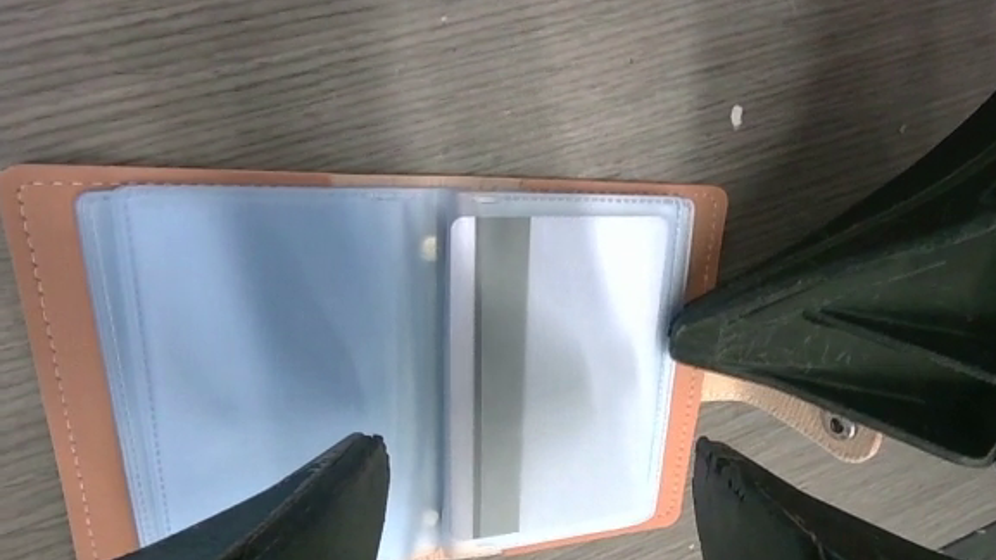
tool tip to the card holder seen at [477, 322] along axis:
3.3 cm
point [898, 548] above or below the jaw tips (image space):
below
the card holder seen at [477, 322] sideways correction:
left 1.5 cm
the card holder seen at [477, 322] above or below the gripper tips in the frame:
above
